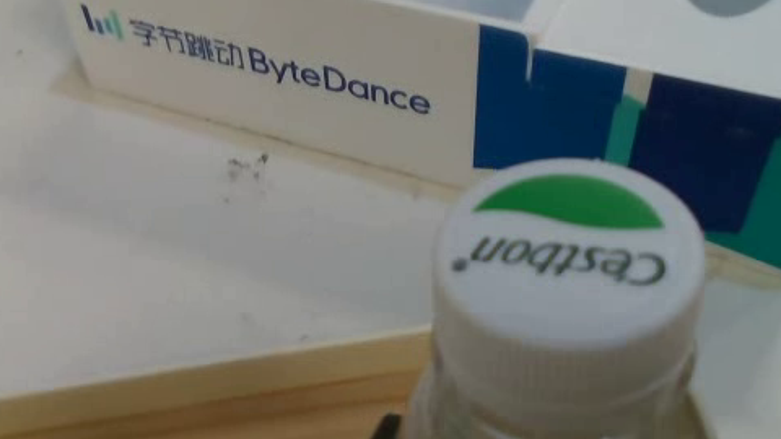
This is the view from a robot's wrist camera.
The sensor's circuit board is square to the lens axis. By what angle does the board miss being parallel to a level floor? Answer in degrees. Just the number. 41
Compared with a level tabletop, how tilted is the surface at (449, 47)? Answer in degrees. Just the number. 89
